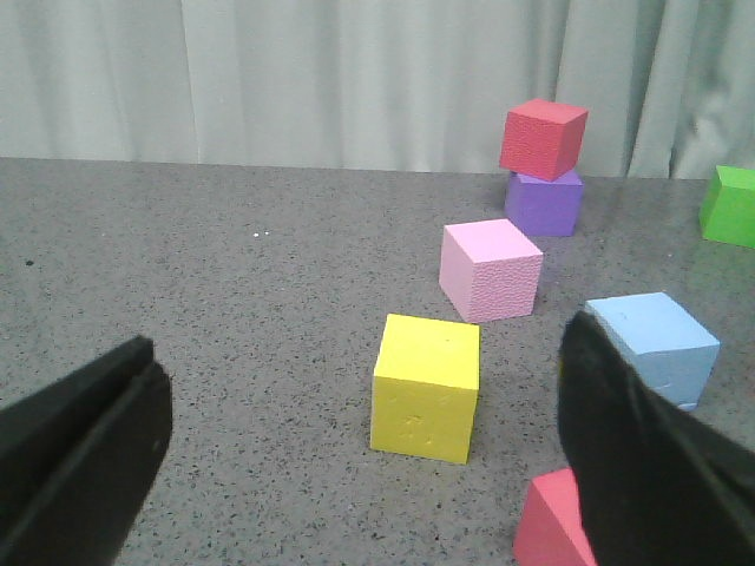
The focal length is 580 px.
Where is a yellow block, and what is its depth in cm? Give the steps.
Pixel: (426, 383)
Opposite edges: (416, 454), (434, 320)
Span in the image = √((434 − 416)² + (454 − 320)²) = 135 px
Real span ≈ 8.2 cm
Depth = focal length × real span ÷ span in the image = 580 × 8.2 ÷ 135 = 35.2 cm
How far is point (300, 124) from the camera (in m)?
0.718
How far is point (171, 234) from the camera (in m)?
0.584
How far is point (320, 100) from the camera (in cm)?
70.5
